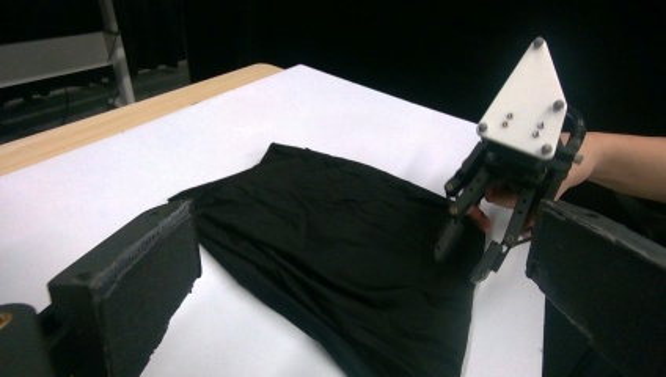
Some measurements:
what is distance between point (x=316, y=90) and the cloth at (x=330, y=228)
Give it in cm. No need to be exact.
Best guess: 36 centimetres.
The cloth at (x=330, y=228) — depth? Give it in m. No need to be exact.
I'd say 0.32 metres.
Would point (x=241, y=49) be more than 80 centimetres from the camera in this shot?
yes
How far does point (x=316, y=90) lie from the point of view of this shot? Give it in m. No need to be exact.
Maybe 0.61 metres.
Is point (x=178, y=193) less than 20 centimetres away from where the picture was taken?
no
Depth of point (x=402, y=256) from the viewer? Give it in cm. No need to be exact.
Maybe 31 centimetres.
